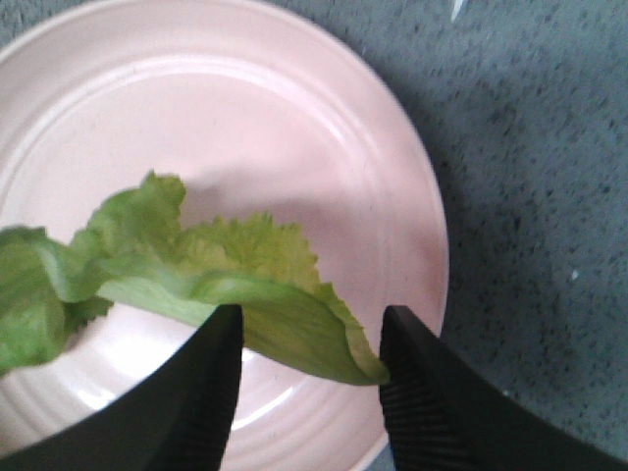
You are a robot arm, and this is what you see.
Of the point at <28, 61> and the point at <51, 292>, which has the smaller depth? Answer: the point at <51, 292>
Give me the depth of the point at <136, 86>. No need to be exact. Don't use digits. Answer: twenty centimetres
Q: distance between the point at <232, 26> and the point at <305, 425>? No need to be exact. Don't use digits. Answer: sixteen centimetres
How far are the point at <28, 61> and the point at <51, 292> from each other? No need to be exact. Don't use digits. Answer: nine centimetres
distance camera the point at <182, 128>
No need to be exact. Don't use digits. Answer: twenty centimetres
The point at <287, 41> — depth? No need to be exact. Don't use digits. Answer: nineteen centimetres
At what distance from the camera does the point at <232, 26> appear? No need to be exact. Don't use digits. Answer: nineteen centimetres
